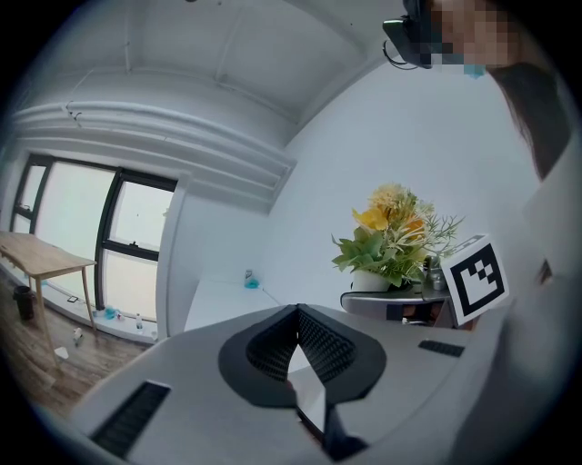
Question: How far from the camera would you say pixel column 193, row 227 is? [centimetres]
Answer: 107.0 cm

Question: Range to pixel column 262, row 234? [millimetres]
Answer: 1400 mm

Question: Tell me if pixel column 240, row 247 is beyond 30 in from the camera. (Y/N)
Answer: Y

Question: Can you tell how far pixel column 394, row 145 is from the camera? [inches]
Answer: 17.8 in

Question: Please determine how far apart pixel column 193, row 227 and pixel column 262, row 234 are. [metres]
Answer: 0.664 m

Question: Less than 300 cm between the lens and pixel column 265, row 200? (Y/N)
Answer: Y

